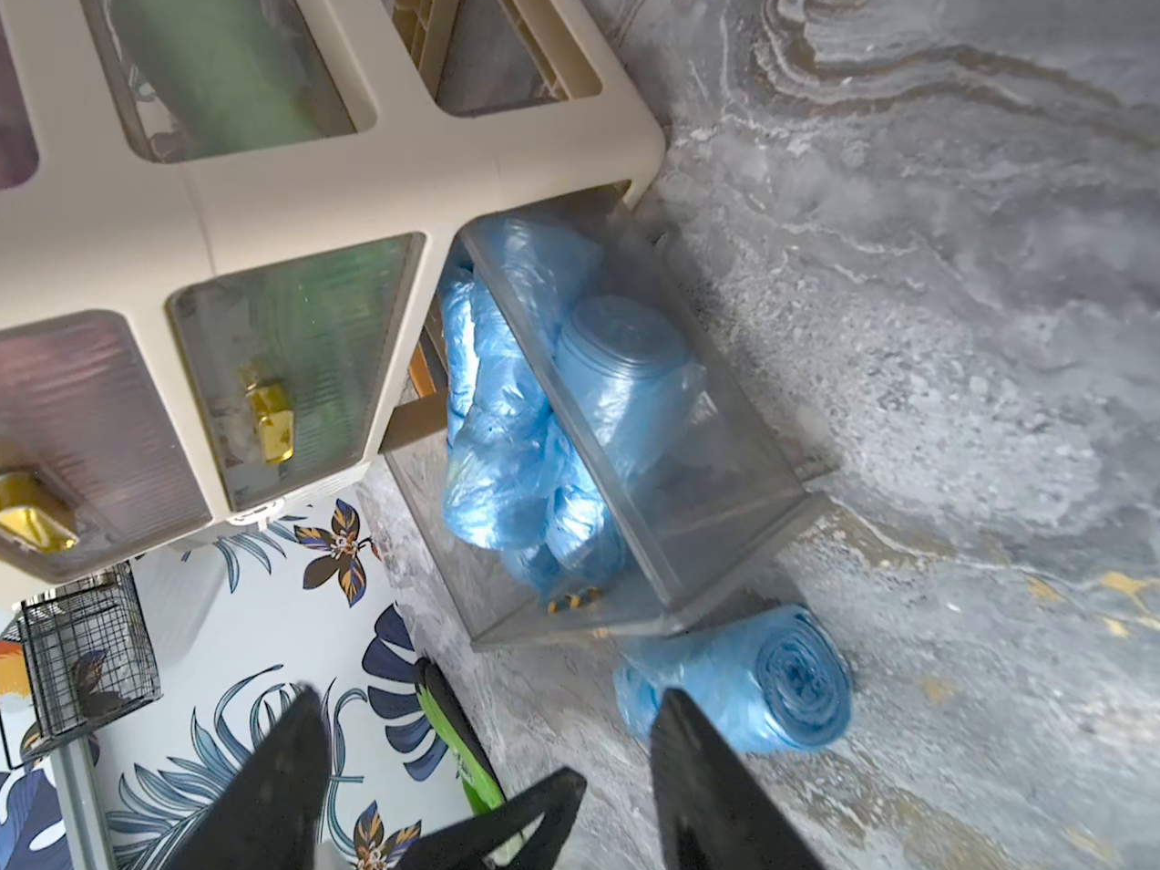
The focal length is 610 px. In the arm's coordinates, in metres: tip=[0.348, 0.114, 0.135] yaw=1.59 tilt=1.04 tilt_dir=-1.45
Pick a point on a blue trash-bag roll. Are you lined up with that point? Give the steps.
Blue trash-bag roll: at (761, 673)
Spot straight below the gripper: (952, 453)
Gap right in the image ≈ -0.012 m
Gap up in the image ≈ -0.078 m
Image right, in the arm's axes = (cos(yaw), sin(yaw)) = (cos(1.59), sin(1.59)) = (-0.019, 1.000)
Image up, in the arm's axes = (-sin(yaw), cos(yaw)) = (-1.000, -0.019)
Move = gap right × image right + gap up × image up = -0.012 × (-0.019, 1.000) + (-0.078) × (-1.000, -0.019) = (0.078, -0.011) m
Target = tip + move = (0.348, 0.114) + (0.078, -0.011) = (0.426, 0.103) m
Length of the move = √(0.078² + (-0.011)²) = 0.079 m
Lined up (within 0.02 m)? 0.079 ≥ 0.02, so no
